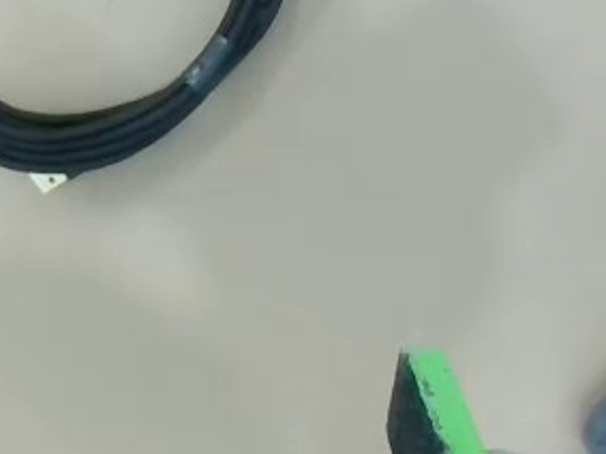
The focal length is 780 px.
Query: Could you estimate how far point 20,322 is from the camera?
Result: Close to 30.8 cm.
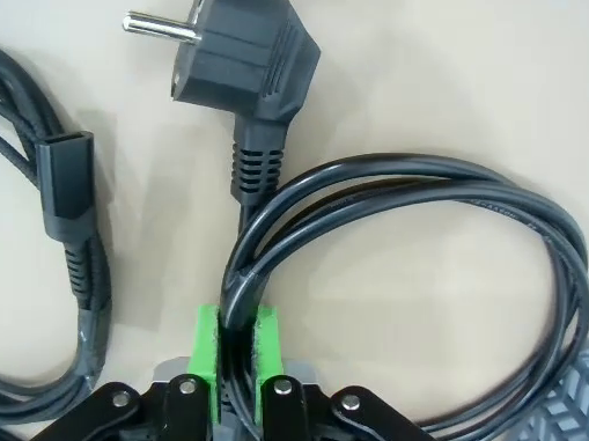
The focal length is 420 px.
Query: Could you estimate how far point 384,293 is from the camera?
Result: Close to 15.6 cm.
